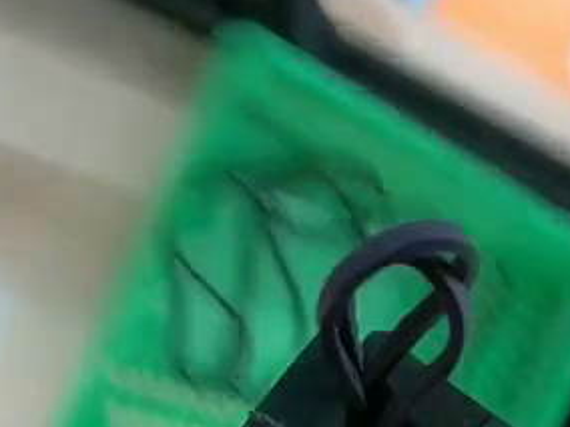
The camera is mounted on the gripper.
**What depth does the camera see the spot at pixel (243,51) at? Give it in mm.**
163 mm

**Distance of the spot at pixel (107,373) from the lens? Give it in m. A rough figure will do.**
0.20 m

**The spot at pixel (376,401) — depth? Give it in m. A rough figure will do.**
0.09 m

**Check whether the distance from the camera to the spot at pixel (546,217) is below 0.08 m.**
nope

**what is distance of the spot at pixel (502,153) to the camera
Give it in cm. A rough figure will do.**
24 cm

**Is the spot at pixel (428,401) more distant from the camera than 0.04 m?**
yep

